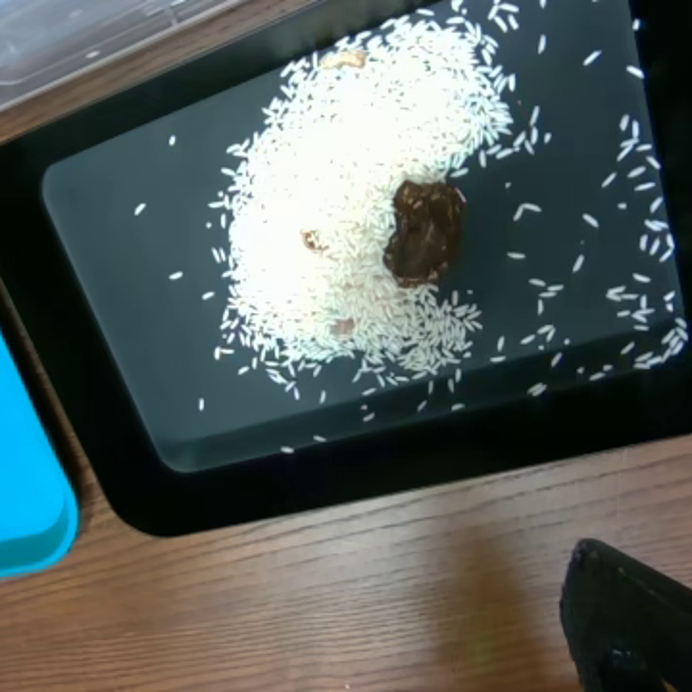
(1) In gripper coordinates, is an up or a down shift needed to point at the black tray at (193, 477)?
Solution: Down
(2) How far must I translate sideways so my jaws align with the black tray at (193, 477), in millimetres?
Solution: Left 37 millimetres
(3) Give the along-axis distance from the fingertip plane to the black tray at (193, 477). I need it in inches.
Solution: 7.6 inches
